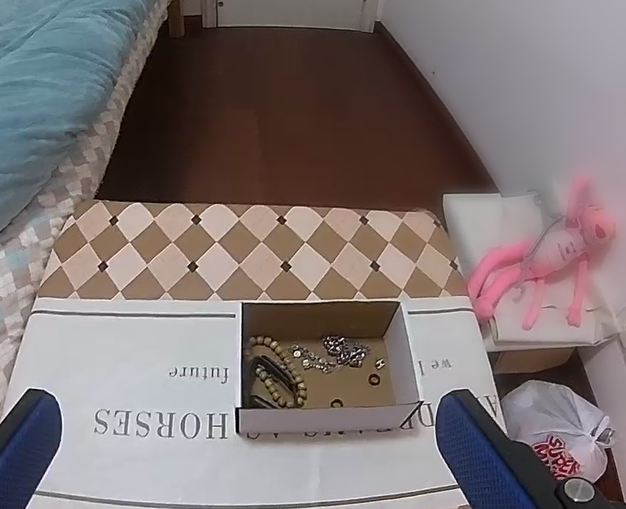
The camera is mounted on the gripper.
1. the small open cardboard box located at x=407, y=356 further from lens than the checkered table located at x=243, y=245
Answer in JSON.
{"answer": false}
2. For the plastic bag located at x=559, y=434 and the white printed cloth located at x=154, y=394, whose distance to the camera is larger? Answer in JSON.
{"answer": "plastic bag"}
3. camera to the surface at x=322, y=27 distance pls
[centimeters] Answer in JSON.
{"answer_cm": 229.2}
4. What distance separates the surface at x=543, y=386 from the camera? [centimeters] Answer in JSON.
{"answer_cm": 89.8}
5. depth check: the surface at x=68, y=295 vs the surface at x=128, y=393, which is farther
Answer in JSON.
{"answer": "surface at x=68, y=295"}
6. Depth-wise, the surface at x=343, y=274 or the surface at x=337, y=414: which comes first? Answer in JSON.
{"answer": "surface at x=337, y=414"}
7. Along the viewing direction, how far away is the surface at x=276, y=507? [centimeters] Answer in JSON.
{"answer_cm": 39.2}
